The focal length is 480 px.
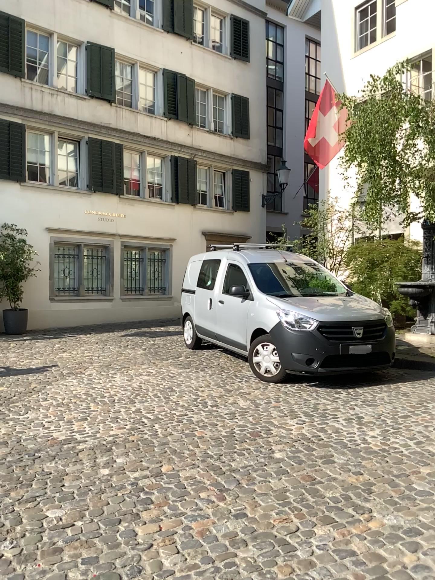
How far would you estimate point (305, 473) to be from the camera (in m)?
3.25

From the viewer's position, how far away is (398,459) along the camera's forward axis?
3.41m

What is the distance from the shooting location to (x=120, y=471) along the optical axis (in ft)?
11.1

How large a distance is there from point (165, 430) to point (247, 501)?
4.68ft

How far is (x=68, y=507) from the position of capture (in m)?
2.90

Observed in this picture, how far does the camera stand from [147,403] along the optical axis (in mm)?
4977

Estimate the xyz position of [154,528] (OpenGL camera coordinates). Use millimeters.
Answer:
(-354, -1320, -2654)

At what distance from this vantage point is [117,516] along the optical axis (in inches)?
109

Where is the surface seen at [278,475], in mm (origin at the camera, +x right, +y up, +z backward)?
(404, -1257, -3232)

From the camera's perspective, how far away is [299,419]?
14.4 ft

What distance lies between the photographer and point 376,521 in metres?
2.64

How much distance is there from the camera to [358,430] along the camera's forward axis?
4.04 metres

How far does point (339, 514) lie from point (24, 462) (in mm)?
2282

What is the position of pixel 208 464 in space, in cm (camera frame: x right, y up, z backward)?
(-7, -126, -345)
